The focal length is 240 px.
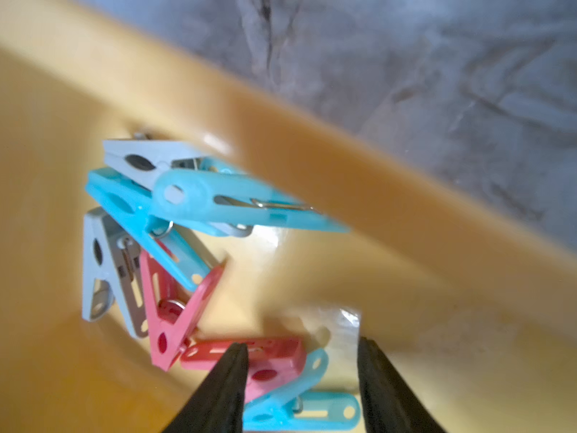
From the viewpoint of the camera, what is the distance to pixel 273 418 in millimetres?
107

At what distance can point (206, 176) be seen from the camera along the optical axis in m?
0.071

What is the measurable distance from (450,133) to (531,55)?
2.5cm

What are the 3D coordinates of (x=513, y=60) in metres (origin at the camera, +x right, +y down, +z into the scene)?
(0.062, -0.040, 0.062)

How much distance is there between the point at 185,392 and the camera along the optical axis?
134 mm

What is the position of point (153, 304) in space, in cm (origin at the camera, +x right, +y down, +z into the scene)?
(-5.5, 3.4, 10.4)

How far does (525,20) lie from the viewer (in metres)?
0.059

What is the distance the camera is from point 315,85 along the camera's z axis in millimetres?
77

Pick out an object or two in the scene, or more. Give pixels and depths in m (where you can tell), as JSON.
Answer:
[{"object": "storage box", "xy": [300, 150]}, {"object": "clothespins", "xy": [188, 202], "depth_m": 0.072}]

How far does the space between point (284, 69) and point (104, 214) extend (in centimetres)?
8.3

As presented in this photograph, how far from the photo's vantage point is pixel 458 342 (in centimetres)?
8.8

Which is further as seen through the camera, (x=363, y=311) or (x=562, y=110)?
(x=363, y=311)

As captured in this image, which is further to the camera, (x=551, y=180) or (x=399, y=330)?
(x=399, y=330)

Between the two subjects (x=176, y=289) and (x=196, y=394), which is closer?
(x=196, y=394)

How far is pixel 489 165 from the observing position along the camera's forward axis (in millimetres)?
71

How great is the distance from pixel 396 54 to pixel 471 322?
3.48 inches

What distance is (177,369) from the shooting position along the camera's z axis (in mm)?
130

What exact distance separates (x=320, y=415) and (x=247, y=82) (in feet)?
0.420
